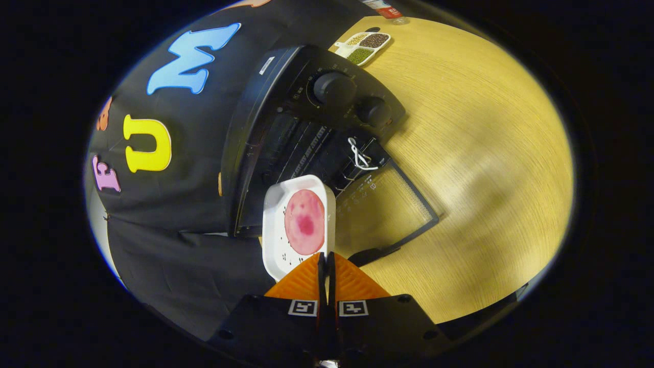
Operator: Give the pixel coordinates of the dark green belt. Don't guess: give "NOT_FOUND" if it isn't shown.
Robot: NOT_FOUND
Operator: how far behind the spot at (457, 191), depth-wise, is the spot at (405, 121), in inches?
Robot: 2.4 inches.
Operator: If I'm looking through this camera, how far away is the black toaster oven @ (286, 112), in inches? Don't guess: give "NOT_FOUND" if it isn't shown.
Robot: 5.3 inches.
